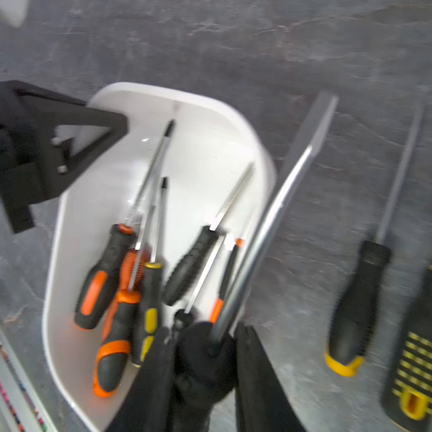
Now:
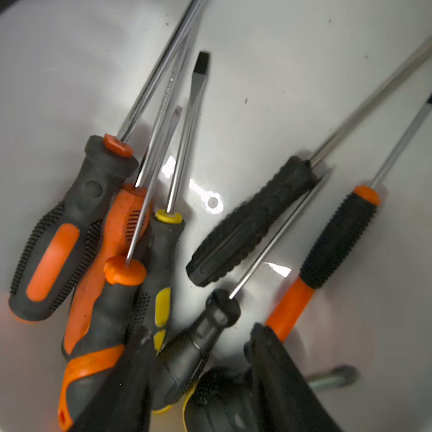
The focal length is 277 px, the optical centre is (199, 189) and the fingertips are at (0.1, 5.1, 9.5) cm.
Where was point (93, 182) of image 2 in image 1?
[113, 247]
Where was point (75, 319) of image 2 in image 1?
[105, 326]
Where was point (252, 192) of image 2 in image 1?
[189, 247]
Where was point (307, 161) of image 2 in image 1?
[208, 227]
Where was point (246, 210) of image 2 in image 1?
[184, 257]
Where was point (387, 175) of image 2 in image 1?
[244, 233]
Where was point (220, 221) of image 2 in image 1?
[175, 265]
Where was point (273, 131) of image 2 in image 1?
[198, 214]
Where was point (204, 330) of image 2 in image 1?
[172, 333]
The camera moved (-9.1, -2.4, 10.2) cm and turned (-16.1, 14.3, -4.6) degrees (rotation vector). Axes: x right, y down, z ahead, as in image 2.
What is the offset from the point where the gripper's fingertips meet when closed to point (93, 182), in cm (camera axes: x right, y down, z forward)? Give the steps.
In image 1: (113, 247)
Lens distortion: small
Without the rotation = (113, 247) rotated by (16.1, -14.3, 4.6) degrees = (29, 159)
Parallax in x = 29 − 93 = -64 px
Pixels from centre = 29 − 199 = -170 px
Depth = (focal length × move right − pixels from centre × move ahead) ÷ parallax = (277 × (-9.1) − (-170) × 10.2) ÷ (-64) = (-2520.7 − (-1734)) ÷ (-64) = -786.7 ÷ (-64) = 12.3 cm
Right of the camera = (x − centre x) × depth ÷ focal length = (93 − 199) × 12.3 ÷ 277 = -4.7 cm
Down from the camera = (y − centre y) × depth ÷ focal length = (182 − 189) × 12.3 ÷ 277 = -0.3 cm
From the fingertips = (right, down, depth) − fingertips = (-4.7, -0.3, 12.3) − (0.1, 5.1, 9.5) = (-4.8, -5.4, 2.8) cm
Is that point where the fingertips would close? no
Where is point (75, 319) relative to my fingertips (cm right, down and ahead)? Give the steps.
In image 1: (105, 326)
Lens distortion: small
Without the rotation = (105, 326) rotated by (16.1, -14.3, 4.6) degrees = (24, 239)
Parallax in y = 239 − 319 = -80 px
Pixels from centre = 239 − 189 = 50 px
Depth = (focal length × move down − pixels from centre × move ahead) ÷ parallax = (277 × (-2.4) − 50 × 10.2) ÷ (-80) = (-664.8 − 510) ÷ (-80) = -1174.8 ÷ (-80) = 14.7 cm
Right of the camera ≈ -6.7 cm
Down from the camera ≈ 6.5 cm
From the fingertips = (right, down, depth) − fingertips = (-6.7, 6.5, 14.7) − (0.1, 5.1, 9.5) = (-6.8, 1.4, 5.2) cm
Is that point where the fingertips would close? no
